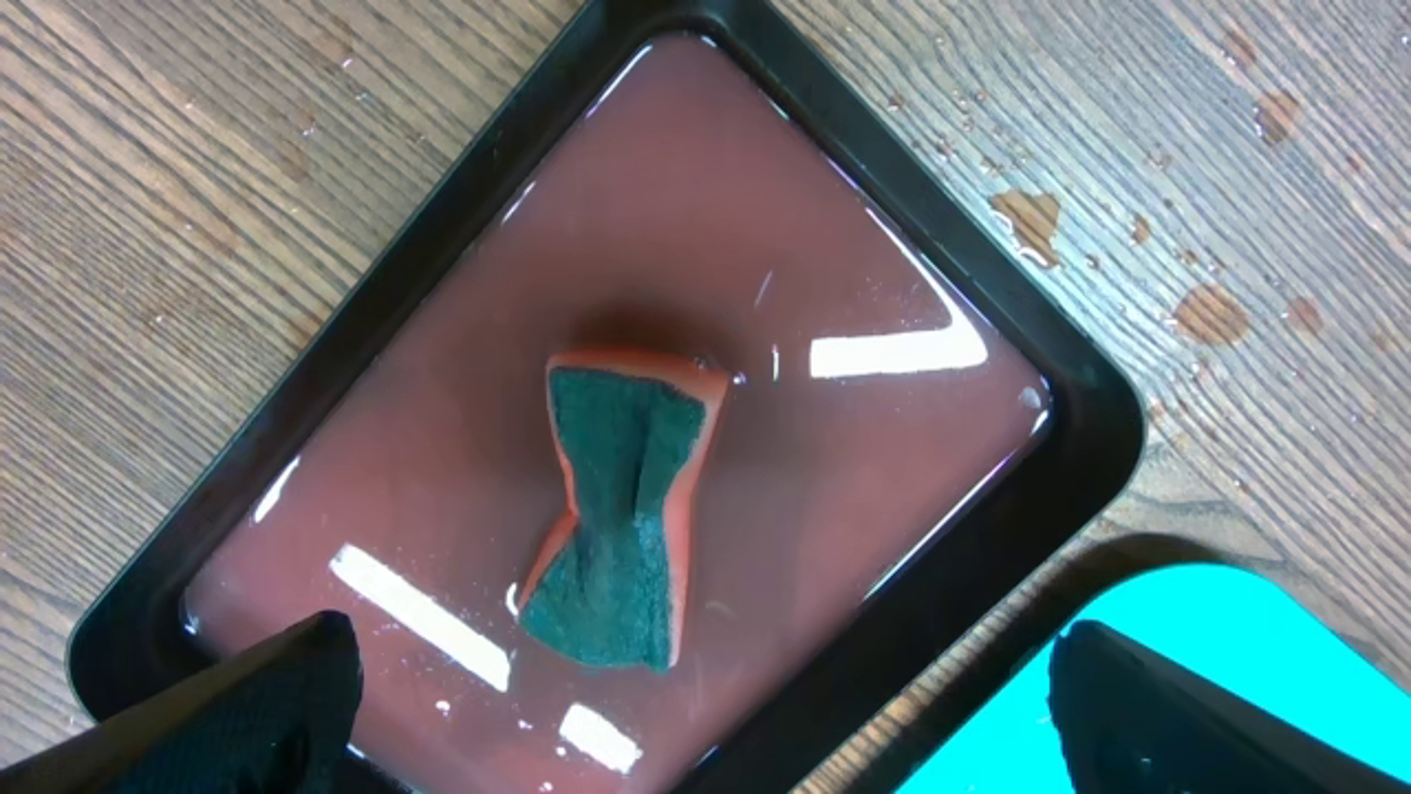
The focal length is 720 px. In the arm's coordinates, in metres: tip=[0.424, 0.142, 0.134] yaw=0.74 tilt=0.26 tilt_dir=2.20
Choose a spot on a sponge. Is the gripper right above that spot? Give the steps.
Sponge: pixel (622, 512)
Where the gripper would land: (694, 445)
Error right in the image ≈ -0.020 m
Error up in the image ≈ -0.021 m
Image right, in the arm's axes = (cos(yaw), sin(yaw)) = (cos(0.74), sin(0.74)) = (0.738, 0.674)
Image up, in the arm's axes = (-sin(yaw), cos(yaw)) = (-0.674, 0.738)
Move = error right · image right + error up · image up = -0.020 · (0.738, 0.674) + (-0.021) · (-0.674, 0.738) = (-0.001, -0.029) m
Goal = tip + move = (0.424, 0.142) + (-0.001, -0.029) = (0.423, 0.113) m
Length of the move = √((-0.001)² + (-0.029)²) = 0.029 m
Lined up (within 0.02 m)? 0.029 ≥ 0.02, so no
